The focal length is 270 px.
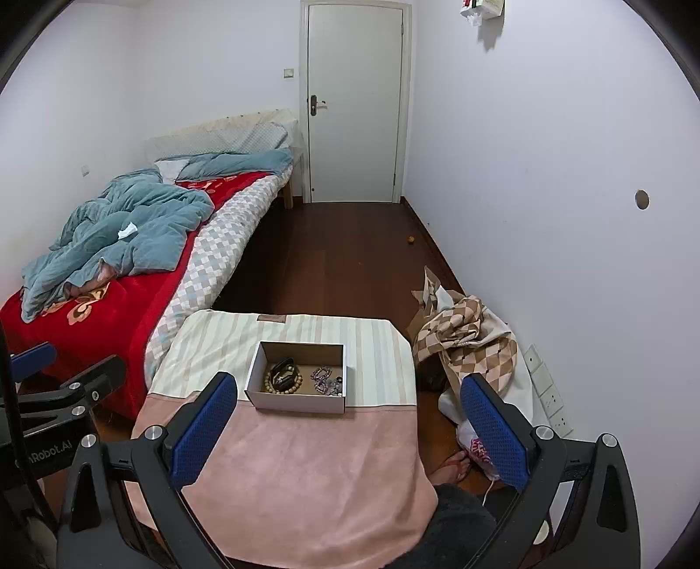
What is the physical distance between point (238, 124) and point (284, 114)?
16.15 inches

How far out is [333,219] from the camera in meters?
2.20

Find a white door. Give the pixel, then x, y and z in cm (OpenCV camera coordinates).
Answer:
(355, 100), at (5.8, -167.3, 185.5)

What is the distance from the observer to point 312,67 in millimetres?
1617

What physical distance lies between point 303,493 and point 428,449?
620 mm

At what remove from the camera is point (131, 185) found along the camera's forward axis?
1.02m

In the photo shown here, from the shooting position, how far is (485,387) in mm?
95

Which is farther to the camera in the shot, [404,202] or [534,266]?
[404,202]

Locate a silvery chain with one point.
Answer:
(326, 380)

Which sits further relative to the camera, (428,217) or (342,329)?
(428,217)

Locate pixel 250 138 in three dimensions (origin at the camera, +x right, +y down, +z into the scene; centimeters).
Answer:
(-82.1, -134.4, 188.5)

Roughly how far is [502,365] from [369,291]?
0.85m

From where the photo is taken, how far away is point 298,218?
2.20 meters

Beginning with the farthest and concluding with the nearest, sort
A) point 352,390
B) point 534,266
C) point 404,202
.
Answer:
point 404,202 > point 534,266 > point 352,390

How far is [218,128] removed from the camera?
181.2 centimetres

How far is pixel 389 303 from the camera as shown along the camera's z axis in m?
1.42

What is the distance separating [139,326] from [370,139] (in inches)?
89.40

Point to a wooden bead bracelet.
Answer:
(282, 382)

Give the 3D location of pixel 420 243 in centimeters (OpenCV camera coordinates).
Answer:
(53.0, -39.7, 191.6)

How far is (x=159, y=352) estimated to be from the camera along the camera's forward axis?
1.799ft

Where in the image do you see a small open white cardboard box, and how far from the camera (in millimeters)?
(298, 402), 457 millimeters
